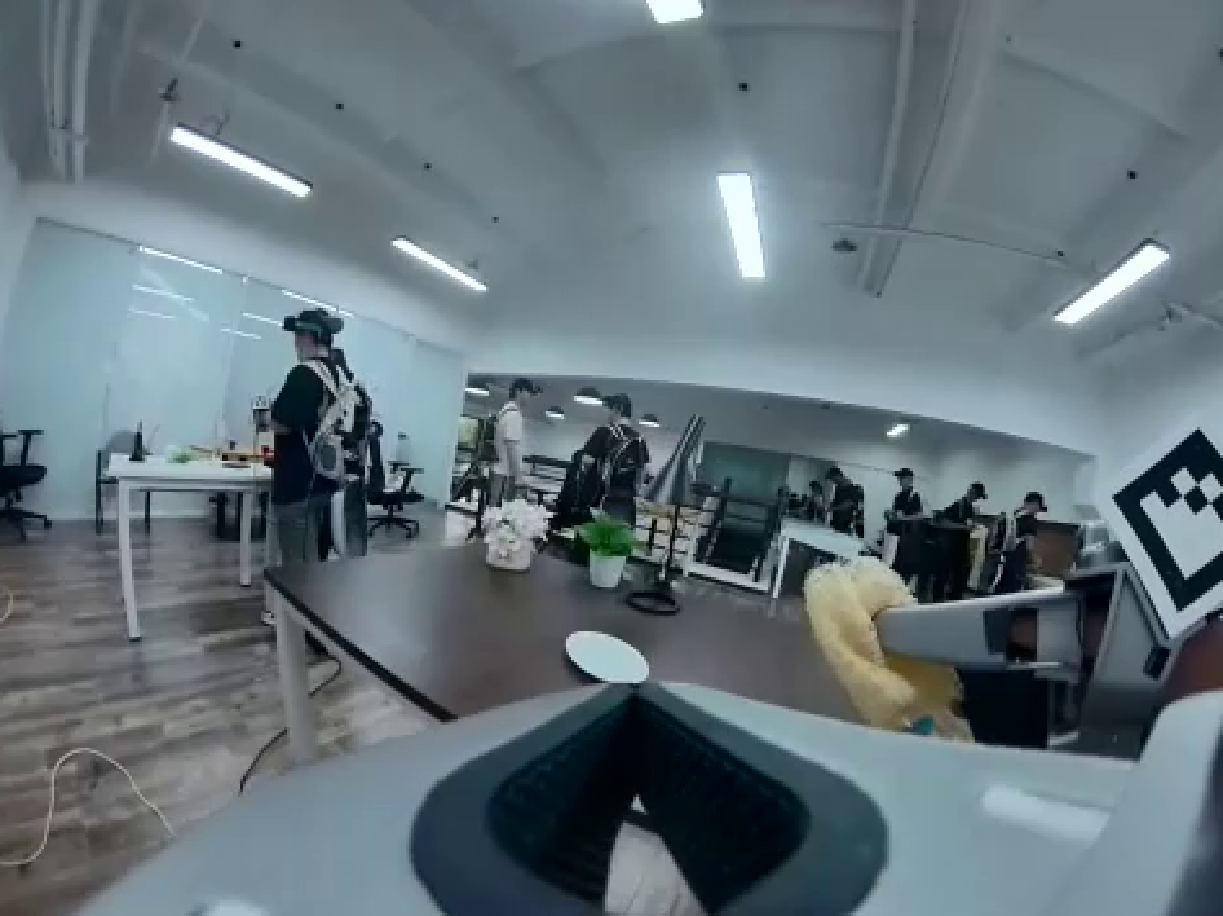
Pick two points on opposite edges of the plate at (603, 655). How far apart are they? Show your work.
True span ≈ 13.1 cm
Opposite edges: (567, 658), (645, 658)
Span in the image = 645 - 567 = 78 px
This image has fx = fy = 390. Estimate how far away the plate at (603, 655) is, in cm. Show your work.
Depth = focal length * true span / span in the image = 390 * 13.1 / 78 = 65.5 cm
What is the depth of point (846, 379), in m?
3.54
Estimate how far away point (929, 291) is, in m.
3.11
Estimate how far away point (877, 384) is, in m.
3.42
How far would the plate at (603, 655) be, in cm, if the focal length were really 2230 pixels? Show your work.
Depth = focal length * true span / span in the image = 2230 * 13.1 / 78 = 374.5 cm
